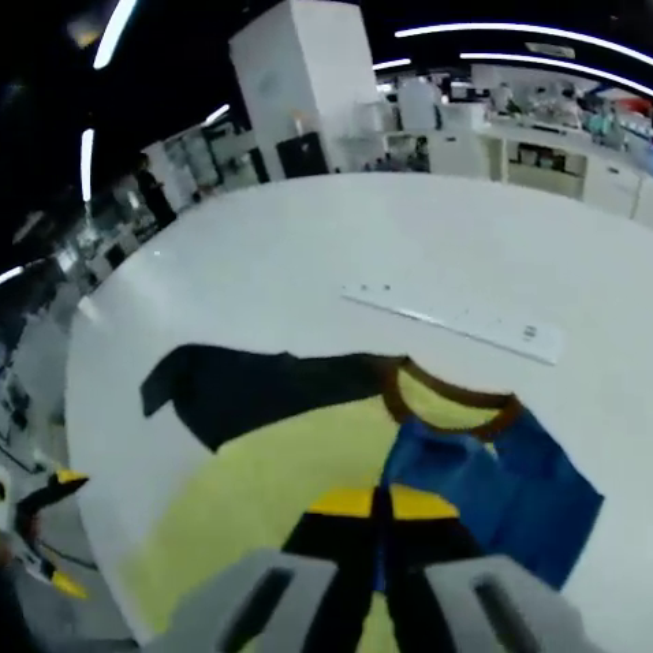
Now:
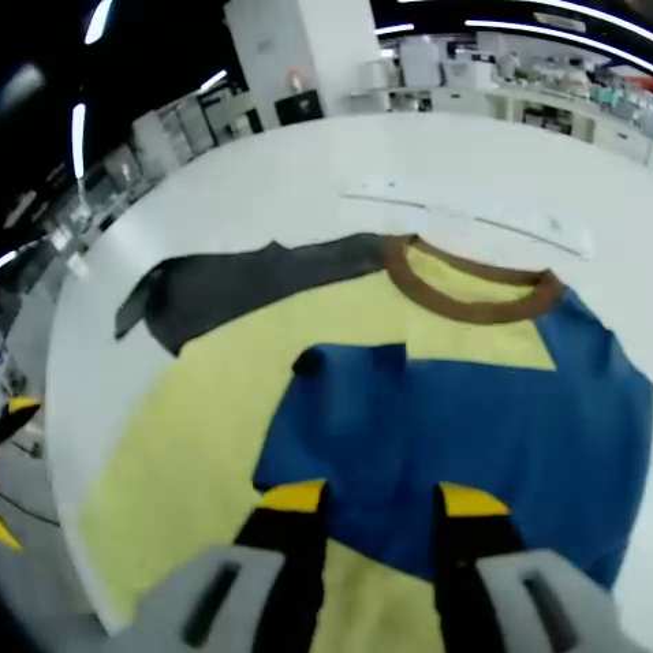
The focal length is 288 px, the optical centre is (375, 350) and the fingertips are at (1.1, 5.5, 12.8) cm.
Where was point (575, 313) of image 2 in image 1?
[531, 433]
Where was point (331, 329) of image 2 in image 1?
[338, 450]
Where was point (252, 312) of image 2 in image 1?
[274, 423]
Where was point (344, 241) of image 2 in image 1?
[347, 359]
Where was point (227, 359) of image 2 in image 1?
[258, 464]
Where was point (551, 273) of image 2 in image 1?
[515, 397]
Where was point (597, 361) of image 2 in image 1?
[544, 480]
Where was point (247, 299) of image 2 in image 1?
[269, 410]
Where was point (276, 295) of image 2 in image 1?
[293, 410]
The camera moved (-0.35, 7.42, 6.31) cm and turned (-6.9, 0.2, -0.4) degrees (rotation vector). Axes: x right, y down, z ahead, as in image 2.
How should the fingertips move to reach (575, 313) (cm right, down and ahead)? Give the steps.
Same point in image 1: (531, 433)
Lens distortion: too large to triangulate
Depth ≈ 16.8 cm
Right of the camera ≈ 14.3 cm
Down from the camera ≈ -2.7 cm
Offset = (right, down, depth) - fingertips = (14.3, -2.7, 16.8) - (1.1, 5.5, 12.8) = (13.2, -8.2, 4.0) cm
Between the fingers? no
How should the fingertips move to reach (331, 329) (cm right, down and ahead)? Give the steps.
Same point in image 1: (338, 450)
Lens distortion: too large to triangulate
Depth ≈ 20.0 cm
Right of the camera = (x - centre x) * depth / focal length = (331 - 375) * 20.0 / 288 = -3.1 cm
Down from the camera = (y - centre y) * depth / focal length = (329 - 350) * 20.0 / 288 = -1.5 cm
Offset = (right, down, depth) - fingertips = (-3.1, -1.5, 20.0) - (1.1, 5.5, 12.8) = (-4.2, -7.0, 7.2) cm
Between the fingers? no
